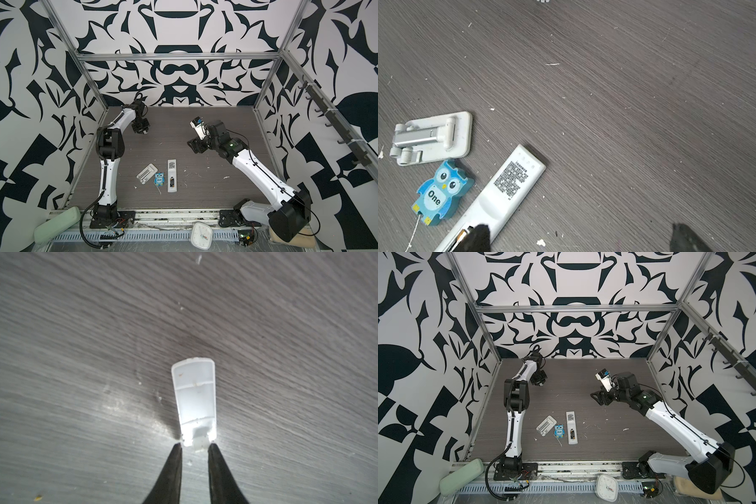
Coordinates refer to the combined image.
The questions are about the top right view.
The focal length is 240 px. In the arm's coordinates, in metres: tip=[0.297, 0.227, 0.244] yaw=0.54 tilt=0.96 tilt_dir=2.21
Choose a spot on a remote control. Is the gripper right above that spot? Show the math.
Remote control: pixel (509, 190)
Where the gripper would land: (604, 234)
Error right in the image ≈ -0.119 m
Error up in the image ≈ 0.049 m
Image right, in the arm's axes = (cos(yaw), sin(yaw)) = (cos(0.54), sin(0.54)) = (0.858, 0.514)
Image up, in the arm's axes = (-sin(yaw), cos(yaw)) = (-0.514, 0.858)
Move = error right × image right + error up × image up = -0.119 × (0.858, 0.514) + 0.049 × (-0.514, 0.858) = (-0.127, -0.019) m
New position = tip + move = (0.297, 0.227) + (-0.127, -0.019) = (0.170, 0.208) m
Distance to move = √((-0.127)² + (-0.019)²) = 0.128 m
Lined up (within 0.02 m)? 0.128 ≥ 0.02, so no
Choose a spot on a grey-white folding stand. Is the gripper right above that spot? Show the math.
Grey-white folding stand: pixel (433, 136)
Where the gripper would land: (604, 234)
Error right in the image ≈ -0.237 m
Error up in the image ≈ 0.119 m
Image right, in the arm's axes = (cos(yaw), sin(yaw)) = (cos(0.54), sin(0.54)) = (0.858, 0.514)
Image up, in the arm's axes = (-sin(yaw), cos(yaw)) = (-0.514, 0.858)
Move = error right × image right + error up × image up = -0.237 × (0.858, 0.514) + 0.119 × (-0.514, 0.858) = (-0.265, -0.020) m
New position = tip + move = (0.297, 0.227) + (-0.265, -0.020) = (0.032, 0.207) m
Distance to move = √((-0.265)² + (-0.020)²) = 0.266 m
Lined up (within 0.02 m)? 0.266 ≥ 0.02, so no
